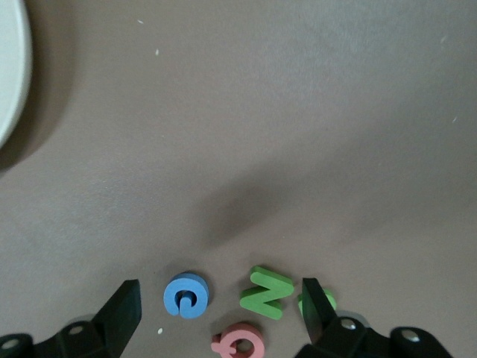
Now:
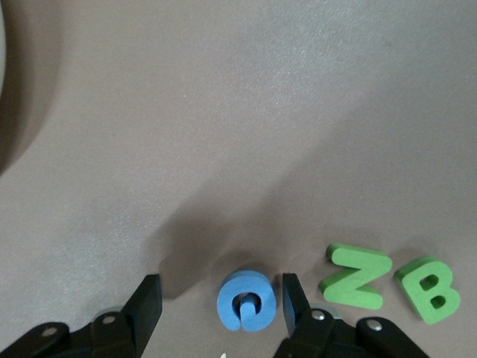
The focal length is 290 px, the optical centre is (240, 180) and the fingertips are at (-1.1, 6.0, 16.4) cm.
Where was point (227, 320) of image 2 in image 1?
[169, 307]
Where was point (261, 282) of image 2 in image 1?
[199, 285]
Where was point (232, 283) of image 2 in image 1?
[177, 281]
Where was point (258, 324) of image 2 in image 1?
[192, 314]
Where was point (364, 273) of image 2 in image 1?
[272, 292]
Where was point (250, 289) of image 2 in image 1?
[189, 288]
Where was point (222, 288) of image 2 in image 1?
[169, 283]
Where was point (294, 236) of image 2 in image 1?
[228, 256]
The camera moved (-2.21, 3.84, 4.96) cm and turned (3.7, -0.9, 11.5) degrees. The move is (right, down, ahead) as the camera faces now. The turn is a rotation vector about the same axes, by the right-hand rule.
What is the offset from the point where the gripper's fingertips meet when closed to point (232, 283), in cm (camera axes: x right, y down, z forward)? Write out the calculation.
Same point in image 1: (177, 281)
Lens distortion: small
Corrected for the turn = (177, 281) rotated by (-3.7, 0.9, -11.5) degrees = (204, 313)
Disparity in y = 313 - 283 = 30 px
Pixels from centre = 313 - 180 = 133 px
Depth = (focal length * move down - pixels from centre * move ahead) / disparity = (290 * 3.84 - 133 * 4.96) / 30 = (1113.6 - 659.68) / 30 = 453.92 / 30 = 15.1 cm
Right of the camera = (x - centre x) * depth / focal length = (232 - 240) * 15.1 / 290 = -0.4 cm
Down from the camera = (y - centre y) * depth / focal length = (283 - 180) * 15.1 / 290 = 5.4 cm
From the fingertips = (right, down, depth) - fingertips = (-0.4, 5.4, 15.1) - (-1.1, 6.0, 16.4) = (0.7, -0.6, -1.3) cm
Between the fingers? yes
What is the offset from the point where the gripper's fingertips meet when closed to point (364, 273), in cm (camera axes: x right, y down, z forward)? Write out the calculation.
Same point in image 1: (272, 292)
Lens distortion: small
Corrected for the turn = (272, 292) rotated by (-3.7, 0.9, -11.5) degrees = (302, 305)
Disparity in x = 302 - 364 = -62 px
Pixels from centre = 302 - 240 = 62 px
Depth = (focal length * move right - pixels from centre * move ahead) / disparity = (290 * (-2.21) - 62 * 4.96) / (-62) = (-640.9 - 307.52) / (-62) = -948.42 / (-62) = 15.3 cm
Right of the camera = (x - centre x) * depth / focal length = (364 - 240) * 15.3 / 290 = 6.5 cm
Down from the camera = (y - centre y) * depth / focal length = (273 - 180) * 15.3 / 290 = 4.9 cm
From the fingertips = (right, down, depth) - fingertips = (6.5, 4.9, 15.3) - (-1.1, 6.0, 16.4) = (7.6, -1.1, -1.1) cm
Between the fingers? no
